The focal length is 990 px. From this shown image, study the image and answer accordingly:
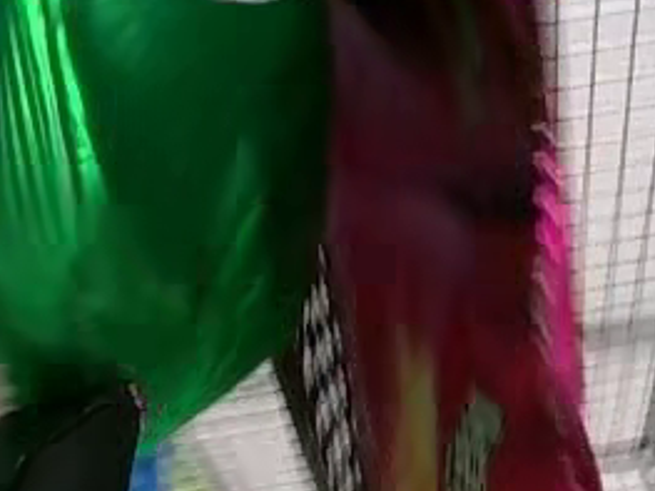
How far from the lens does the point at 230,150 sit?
97mm

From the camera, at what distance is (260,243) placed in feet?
0.349

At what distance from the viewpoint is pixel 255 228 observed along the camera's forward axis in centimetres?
10.4

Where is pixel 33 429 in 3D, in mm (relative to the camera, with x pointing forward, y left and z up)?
(83, 25, -16)

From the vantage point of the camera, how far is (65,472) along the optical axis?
0.082 m

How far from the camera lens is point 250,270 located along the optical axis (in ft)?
0.350

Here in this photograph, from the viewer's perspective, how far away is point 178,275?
98mm

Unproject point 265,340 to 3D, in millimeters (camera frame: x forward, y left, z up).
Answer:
(118, 7, -12)

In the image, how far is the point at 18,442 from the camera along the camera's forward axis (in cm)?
8.1

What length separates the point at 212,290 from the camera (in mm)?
103

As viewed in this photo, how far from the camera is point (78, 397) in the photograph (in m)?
0.093

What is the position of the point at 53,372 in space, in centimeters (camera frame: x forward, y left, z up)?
(9.7, 2.7, -1.3)
